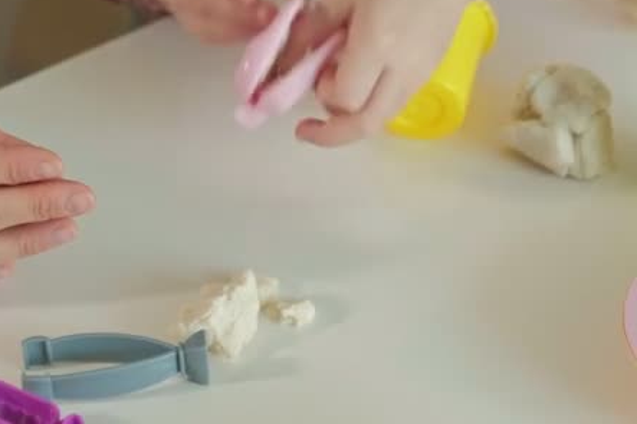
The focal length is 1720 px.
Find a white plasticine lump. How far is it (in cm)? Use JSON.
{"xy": [240, 312], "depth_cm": 88.4}
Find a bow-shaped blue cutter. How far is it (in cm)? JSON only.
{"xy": [111, 349], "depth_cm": 87.6}
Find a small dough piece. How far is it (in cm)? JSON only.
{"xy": [564, 122], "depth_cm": 97.5}
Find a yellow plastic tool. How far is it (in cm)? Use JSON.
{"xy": [450, 79], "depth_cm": 99.5}
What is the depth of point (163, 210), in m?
0.96
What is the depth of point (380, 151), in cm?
100.5
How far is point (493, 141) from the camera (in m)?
1.01
